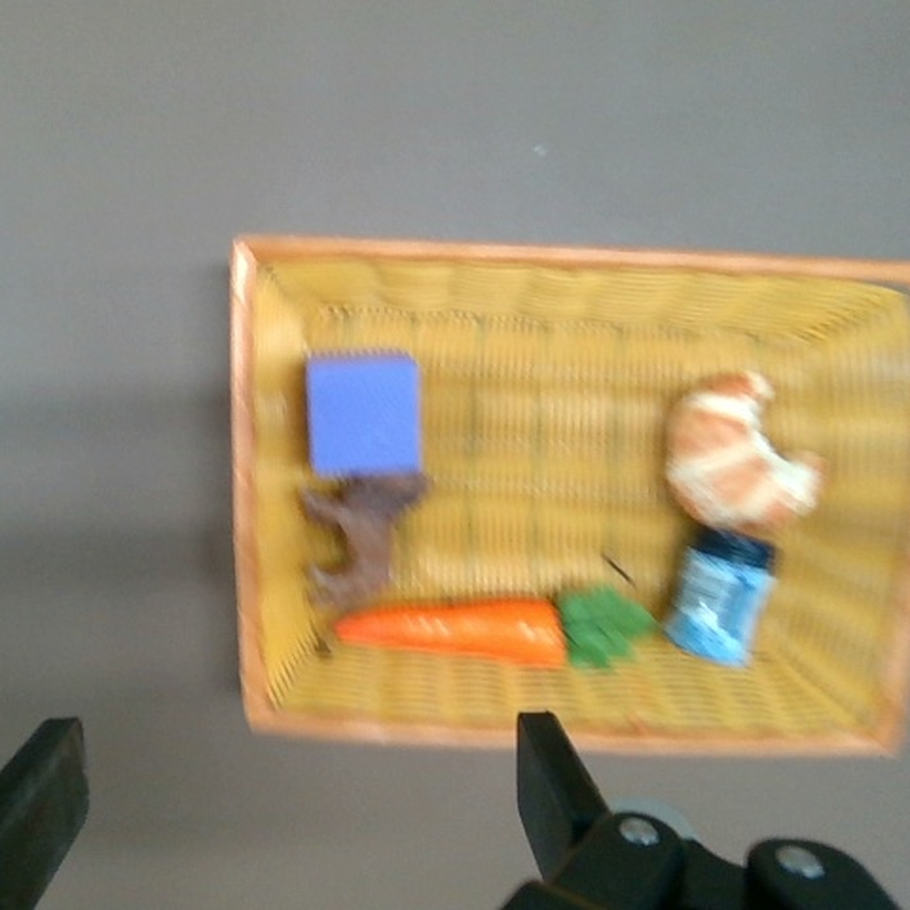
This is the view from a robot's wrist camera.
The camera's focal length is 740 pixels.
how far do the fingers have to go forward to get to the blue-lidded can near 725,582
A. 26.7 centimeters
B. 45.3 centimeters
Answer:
A. 26.7 centimeters
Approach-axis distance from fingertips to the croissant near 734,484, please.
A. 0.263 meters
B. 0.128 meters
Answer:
A. 0.263 meters
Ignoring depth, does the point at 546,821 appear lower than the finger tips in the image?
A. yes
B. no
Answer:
A. yes
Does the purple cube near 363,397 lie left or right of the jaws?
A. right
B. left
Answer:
A. right
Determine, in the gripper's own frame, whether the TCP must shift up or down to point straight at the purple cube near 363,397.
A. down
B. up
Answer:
B. up
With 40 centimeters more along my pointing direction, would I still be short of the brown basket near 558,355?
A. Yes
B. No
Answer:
B. No
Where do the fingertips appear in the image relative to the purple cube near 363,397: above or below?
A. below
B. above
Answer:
A. below
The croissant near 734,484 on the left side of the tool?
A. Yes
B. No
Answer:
B. No
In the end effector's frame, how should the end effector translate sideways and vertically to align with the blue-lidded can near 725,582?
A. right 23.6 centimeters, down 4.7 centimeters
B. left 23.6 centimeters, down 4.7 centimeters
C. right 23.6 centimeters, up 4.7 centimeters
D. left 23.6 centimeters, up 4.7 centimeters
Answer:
A. right 23.6 centimeters, down 4.7 centimeters
